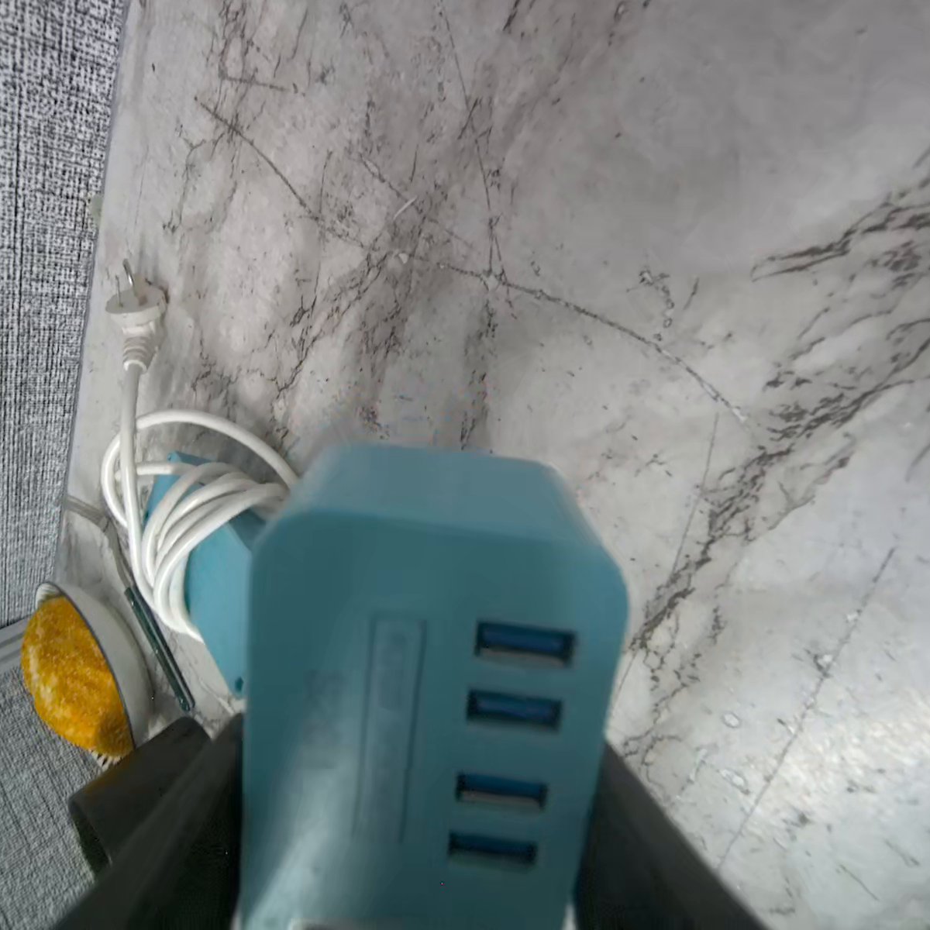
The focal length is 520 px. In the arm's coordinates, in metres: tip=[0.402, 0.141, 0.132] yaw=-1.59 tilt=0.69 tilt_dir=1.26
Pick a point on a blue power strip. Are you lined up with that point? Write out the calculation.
Blue power strip: at (439, 602)
Going straight down, the gripper lands at: (436, 752)
Gap right in the image ≈ 0.008 m
Gap up in the image ≈ 0.037 m
Image right, in the arm's axes = (cos(yaw), sin(yaw)) = (cos(-1.59), sin(-1.59)) = (-0.019, -1.000)
Image up, in the arm's axes = (-sin(yaw), cos(yaw)) = (1.000, -0.019)
Move = gap right × image right + gap up × image up = 0.008 × (-0.019, -1.000) + 0.037 × (1.000, -0.019) = (0.037, -0.009) m
Target = tip + move = (0.402, 0.141) + (0.037, -0.009) = (0.439, 0.132) m
Length of the move = √(0.037² + (-0.009)²) = 0.038 m
Lined up (within 0.02 m)? 0.038 ≥ 0.02, so no
